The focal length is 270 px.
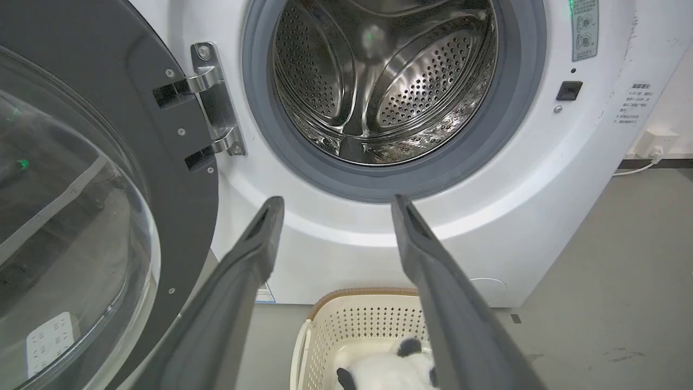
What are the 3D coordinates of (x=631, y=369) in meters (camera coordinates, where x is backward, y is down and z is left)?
(-0.496, 0.329, -0.571)

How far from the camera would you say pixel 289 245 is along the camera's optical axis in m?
0.484

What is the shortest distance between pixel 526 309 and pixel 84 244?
78.7 centimetres

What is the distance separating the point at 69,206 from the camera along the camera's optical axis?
0.246 meters

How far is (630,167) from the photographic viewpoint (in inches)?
34.15

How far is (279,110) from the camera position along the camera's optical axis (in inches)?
14.78

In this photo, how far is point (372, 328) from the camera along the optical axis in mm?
535

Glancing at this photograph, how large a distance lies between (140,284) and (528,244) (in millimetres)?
534

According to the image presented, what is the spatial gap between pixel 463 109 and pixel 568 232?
0.263 meters

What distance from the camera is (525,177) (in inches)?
14.96

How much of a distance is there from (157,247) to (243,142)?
190 mm

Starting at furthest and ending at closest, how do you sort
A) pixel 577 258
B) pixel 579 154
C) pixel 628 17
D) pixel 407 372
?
pixel 577 258 → pixel 407 372 → pixel 579 154 → pixel 628 17

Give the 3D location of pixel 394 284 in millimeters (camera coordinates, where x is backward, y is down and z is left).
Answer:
(-527, 155, -95)

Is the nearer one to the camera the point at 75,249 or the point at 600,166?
the point at 75,249

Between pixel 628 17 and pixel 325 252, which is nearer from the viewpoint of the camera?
pixel 628 17

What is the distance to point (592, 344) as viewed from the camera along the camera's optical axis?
0.536m

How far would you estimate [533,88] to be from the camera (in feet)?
1.012

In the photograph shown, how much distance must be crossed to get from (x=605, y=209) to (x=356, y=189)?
855 millimetres

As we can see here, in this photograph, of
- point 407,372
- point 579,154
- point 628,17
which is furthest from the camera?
point 407,372

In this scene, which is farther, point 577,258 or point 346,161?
point 577,258

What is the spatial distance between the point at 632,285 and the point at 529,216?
508 mm

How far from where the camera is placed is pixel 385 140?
0.473 meters

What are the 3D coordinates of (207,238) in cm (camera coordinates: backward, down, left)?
(-36.1, 4.5, 18.8)
